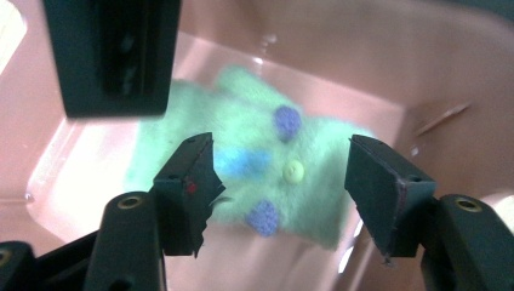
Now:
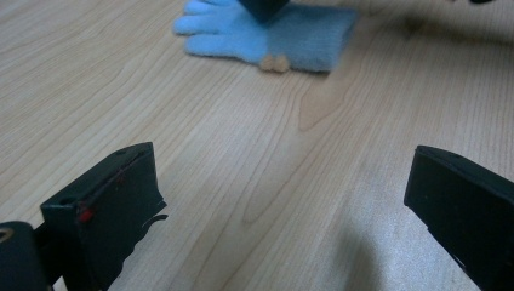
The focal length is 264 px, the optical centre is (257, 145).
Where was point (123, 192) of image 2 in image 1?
on the gripper
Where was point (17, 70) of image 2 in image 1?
out of view
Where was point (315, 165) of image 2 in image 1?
out of view
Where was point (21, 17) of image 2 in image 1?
out of view
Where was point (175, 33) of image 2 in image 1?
out of view
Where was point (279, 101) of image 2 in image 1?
out of view
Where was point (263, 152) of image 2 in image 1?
out of view
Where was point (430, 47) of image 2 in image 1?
out of view
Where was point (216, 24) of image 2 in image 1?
out of view
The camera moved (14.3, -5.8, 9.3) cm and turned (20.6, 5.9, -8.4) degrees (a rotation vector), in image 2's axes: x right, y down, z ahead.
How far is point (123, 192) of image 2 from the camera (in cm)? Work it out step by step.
Same point in image 1: it moves with the camera, so can't triangulate
Depth ≈ 7.1 cm
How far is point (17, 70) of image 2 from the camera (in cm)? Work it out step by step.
Same point in image 1: out of view, so can't triangulate
Depth ≈ 18.3 cm
